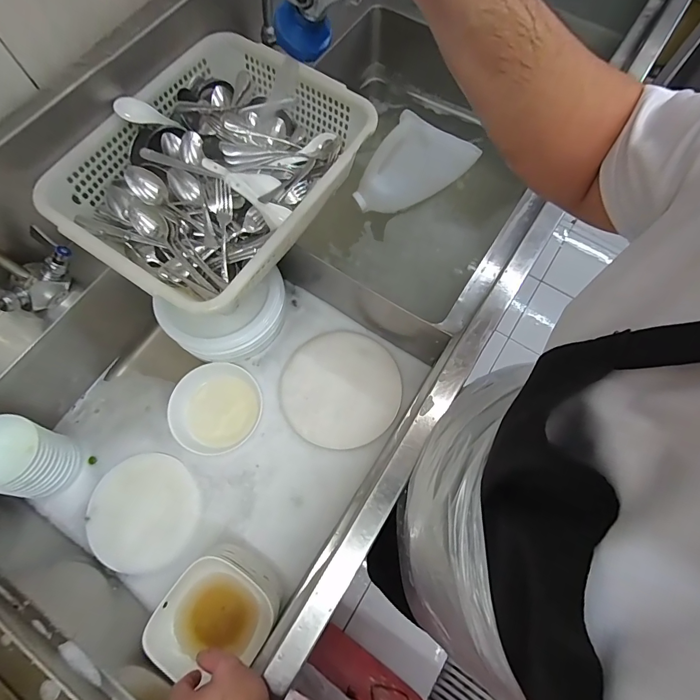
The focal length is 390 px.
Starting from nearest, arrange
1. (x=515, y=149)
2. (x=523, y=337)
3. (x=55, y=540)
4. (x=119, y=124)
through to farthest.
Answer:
(x=515, y=149), (x=523, y=337), (x=119, y=124), (x=55, y=540)

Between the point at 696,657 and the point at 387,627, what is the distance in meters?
1.332

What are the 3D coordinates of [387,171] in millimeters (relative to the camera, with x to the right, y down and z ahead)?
(79, -377, 820)

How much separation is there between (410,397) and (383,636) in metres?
0.916

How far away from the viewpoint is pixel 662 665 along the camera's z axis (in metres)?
0.139

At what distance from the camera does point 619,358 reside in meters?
0.198

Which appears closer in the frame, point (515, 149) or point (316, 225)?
point (515, 149)

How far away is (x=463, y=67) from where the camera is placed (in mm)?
292

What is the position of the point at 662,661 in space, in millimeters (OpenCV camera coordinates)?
(112, 112, 140)

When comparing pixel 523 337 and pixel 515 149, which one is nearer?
pixel 515 149

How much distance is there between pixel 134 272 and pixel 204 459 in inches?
13.93

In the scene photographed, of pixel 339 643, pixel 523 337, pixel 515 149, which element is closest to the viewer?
pixel 515 149

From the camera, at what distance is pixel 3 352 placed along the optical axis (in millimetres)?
627

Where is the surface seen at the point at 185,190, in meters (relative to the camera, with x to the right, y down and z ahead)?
(-0.252, -0.245, 0.599)

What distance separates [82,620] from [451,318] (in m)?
0.702

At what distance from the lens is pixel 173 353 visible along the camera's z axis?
76.4 centimetres

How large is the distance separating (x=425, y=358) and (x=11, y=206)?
699 mm

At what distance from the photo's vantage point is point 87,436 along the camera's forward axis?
0.724m

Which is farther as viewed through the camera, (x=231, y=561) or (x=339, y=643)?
(x=339, y=643)

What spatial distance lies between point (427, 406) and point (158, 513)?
504mm

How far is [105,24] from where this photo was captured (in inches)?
22.54

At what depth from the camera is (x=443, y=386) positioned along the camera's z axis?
1.786 ft

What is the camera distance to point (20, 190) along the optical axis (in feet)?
1.849
